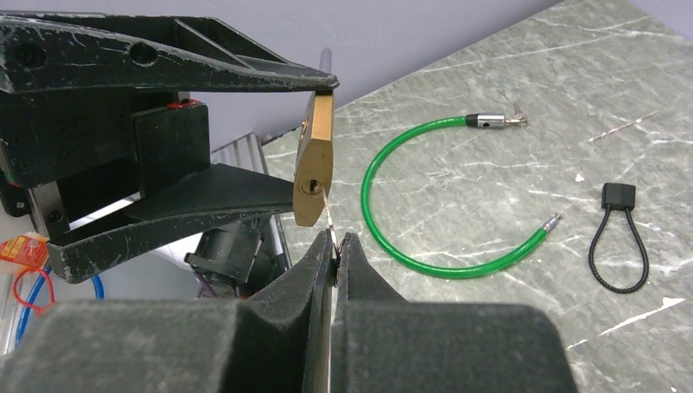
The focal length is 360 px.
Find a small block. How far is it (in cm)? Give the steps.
Pixel: (617, 192)
Edges: (617, 209), (619, 183)
Size in the image = sqrt((619 - 617)^2 + (209 - 183)^2) = 26 px
True size: about 3.5 cm
Distance from the camera = focal length * true size / size in the image = 360 * 3.5 / 26 = 48.5 cm
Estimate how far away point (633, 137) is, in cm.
49.8
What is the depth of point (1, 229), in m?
0.144
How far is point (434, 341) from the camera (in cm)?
3.1
